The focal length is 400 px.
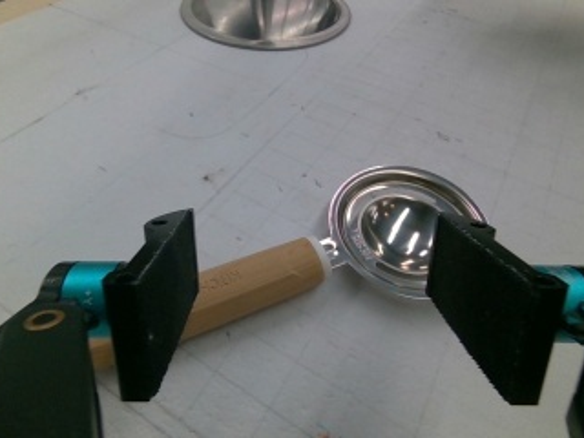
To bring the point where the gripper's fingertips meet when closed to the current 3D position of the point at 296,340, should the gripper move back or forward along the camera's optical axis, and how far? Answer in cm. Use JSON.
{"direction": "forward", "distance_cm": 4.1}

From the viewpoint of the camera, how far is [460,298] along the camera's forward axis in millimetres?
91

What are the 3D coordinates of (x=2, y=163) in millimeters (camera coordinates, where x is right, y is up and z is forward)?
(-155, 30, 204)

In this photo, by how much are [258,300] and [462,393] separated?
0.271 ft

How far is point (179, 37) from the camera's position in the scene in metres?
0.306

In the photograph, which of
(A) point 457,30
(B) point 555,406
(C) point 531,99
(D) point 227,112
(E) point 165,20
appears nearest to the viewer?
(B) point 555,406

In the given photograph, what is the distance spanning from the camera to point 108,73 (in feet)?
0.875

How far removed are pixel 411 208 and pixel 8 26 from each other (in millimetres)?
335

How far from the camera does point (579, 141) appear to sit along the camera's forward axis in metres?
0.255

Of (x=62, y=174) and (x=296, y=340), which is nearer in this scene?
(x=296, y=340)

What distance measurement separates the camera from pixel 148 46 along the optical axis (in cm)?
29.3

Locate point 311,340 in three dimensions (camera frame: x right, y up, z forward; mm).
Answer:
(7, -48, 155)

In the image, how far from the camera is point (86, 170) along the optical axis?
20.6cm

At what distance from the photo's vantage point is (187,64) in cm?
28.1

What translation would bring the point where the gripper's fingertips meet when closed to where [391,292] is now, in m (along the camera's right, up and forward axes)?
(0.035, -0.022, 0.048)

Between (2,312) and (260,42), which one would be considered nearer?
(2,312)

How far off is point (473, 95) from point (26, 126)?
290 mm

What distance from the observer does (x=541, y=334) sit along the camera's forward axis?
0.070 meters

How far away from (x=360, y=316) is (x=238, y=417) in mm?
61

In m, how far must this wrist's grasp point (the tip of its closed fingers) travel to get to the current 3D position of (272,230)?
0.077

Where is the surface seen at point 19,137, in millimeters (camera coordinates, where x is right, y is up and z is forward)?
(-156, 46, 219)

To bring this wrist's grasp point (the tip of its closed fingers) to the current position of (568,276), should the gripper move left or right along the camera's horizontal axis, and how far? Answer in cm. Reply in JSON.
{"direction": "right", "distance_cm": 4.9}

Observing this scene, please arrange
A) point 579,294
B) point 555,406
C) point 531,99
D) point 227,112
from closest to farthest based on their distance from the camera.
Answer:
1. point 579,294
2. point 555,406
3. point 227,112
4. point 531,99

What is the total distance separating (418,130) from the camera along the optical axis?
250 millimetres

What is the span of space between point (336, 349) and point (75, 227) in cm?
13.1

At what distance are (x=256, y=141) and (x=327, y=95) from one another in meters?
0.068

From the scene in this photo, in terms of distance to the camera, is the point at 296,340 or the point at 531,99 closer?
the point at 296,340
